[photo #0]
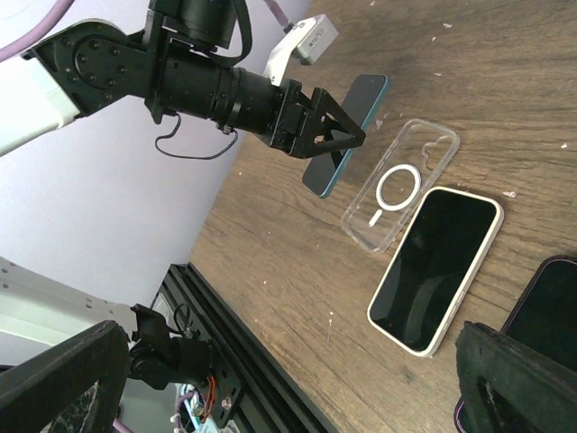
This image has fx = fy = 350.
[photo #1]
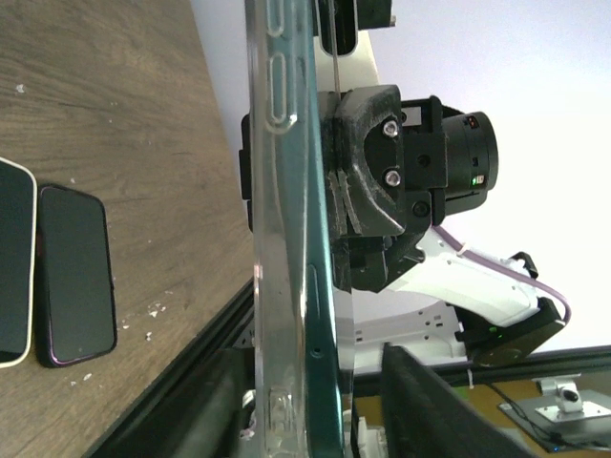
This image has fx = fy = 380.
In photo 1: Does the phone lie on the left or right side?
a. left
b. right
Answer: a
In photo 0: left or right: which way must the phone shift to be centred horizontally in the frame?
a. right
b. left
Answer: b
